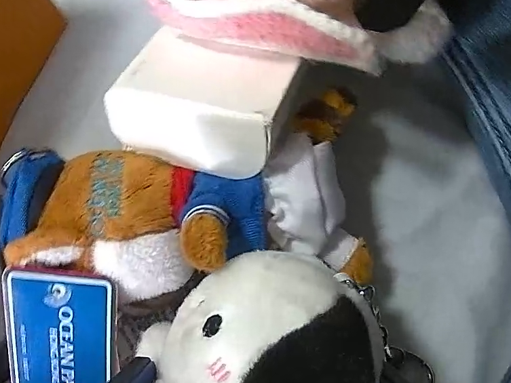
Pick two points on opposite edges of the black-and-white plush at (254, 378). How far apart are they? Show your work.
Real size ~ 5.8 cm
Edge pixels: (157, 378), (379, 378)
Size in the image = 379 - 157 = 222 px
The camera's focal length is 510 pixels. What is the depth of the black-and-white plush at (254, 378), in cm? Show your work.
Distance = focal length * real size / size in the image = 510 * 5.8 / 222 = 13.3 cm
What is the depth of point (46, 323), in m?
0.164
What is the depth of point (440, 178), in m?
0.189
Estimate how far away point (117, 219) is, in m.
0.164
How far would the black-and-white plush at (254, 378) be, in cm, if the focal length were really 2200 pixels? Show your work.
Distance = focal length * real size / size in the image = 2200 * 5.8 / 222 = 57.5 cm
